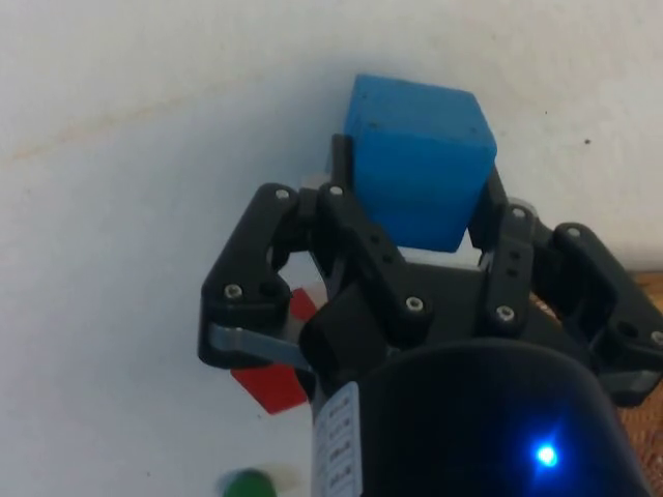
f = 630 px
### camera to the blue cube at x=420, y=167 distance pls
approximately 0.200 meters

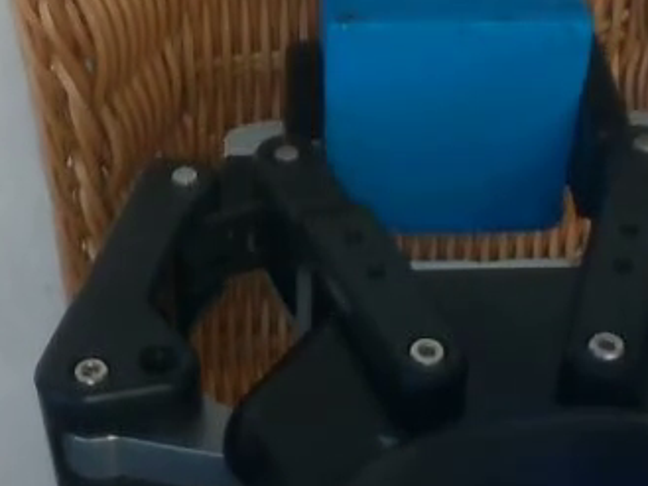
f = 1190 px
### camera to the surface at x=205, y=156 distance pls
approximately 0.344 meters

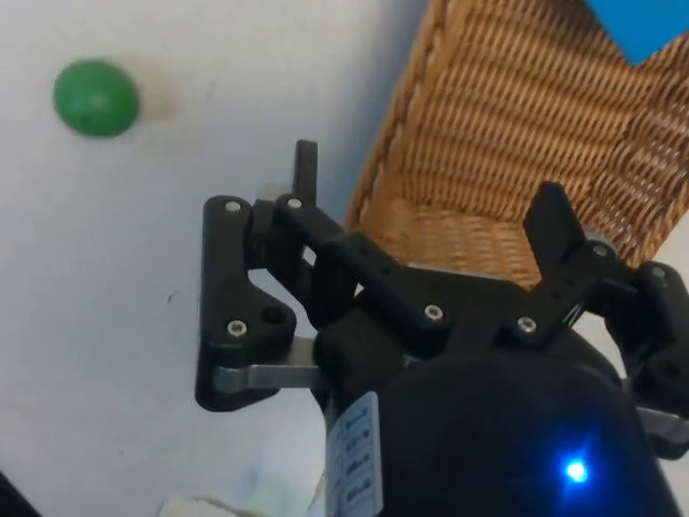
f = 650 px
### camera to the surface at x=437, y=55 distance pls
approximately 0.316 meters

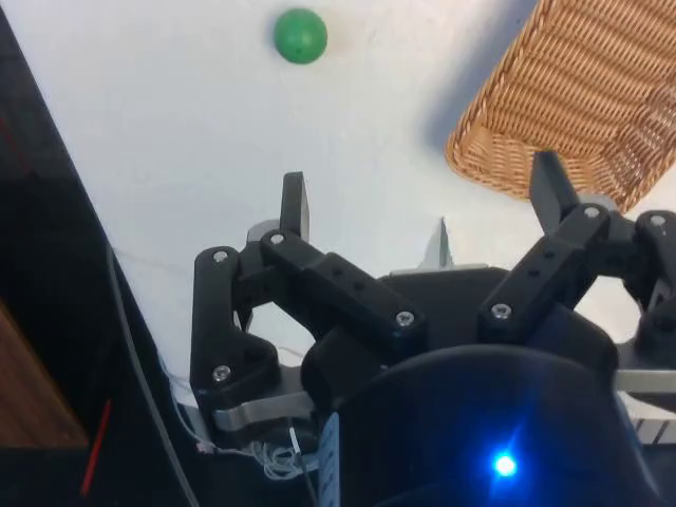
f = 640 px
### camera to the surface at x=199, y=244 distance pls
approximately 0.737 meters

